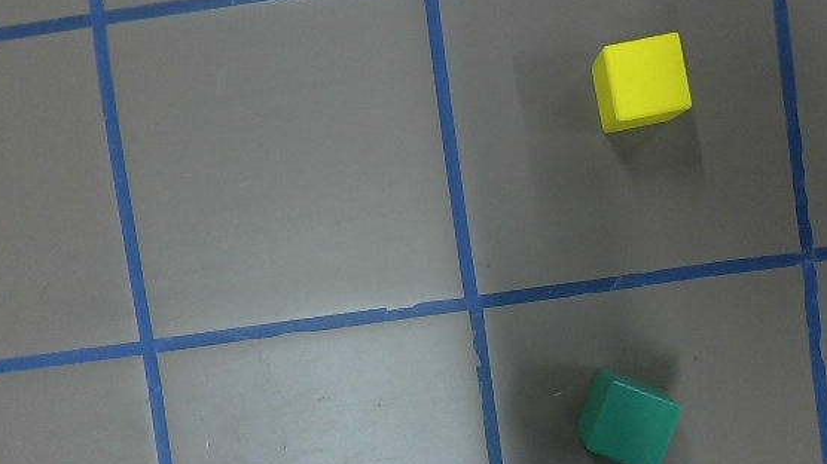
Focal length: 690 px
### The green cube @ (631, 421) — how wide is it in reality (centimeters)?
6 centimeters

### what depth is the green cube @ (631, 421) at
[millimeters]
446 millimeters

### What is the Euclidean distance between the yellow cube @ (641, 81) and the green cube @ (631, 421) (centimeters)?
22 centimeters

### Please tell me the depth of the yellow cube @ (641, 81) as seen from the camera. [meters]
0.44 meters

